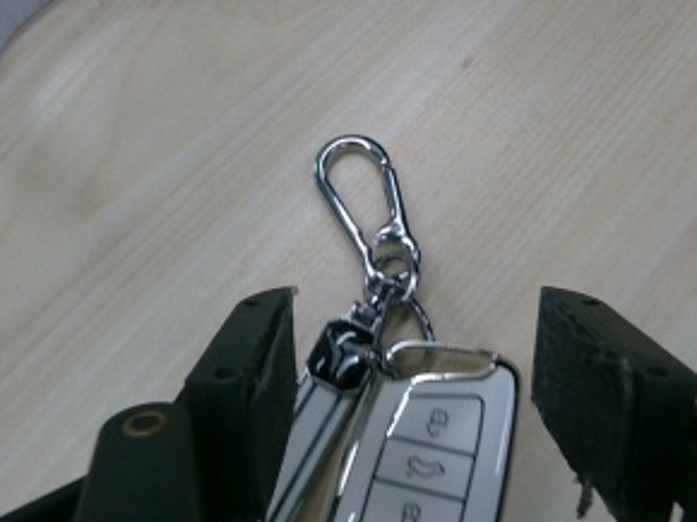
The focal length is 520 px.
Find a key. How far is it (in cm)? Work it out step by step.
Location: (412, 479)
Edges: (347, 451), (502, 485)
Apparent span = √((502 − 347)² + (485 − 451)²) = 159 px
Real span ≈ 3.7 cm
Distance = focal length × real span / apparent span = 520 × 3.7 / 159 = 12.1 cm
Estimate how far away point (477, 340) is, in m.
0.142
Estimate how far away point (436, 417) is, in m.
0.123
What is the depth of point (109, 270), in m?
0.147
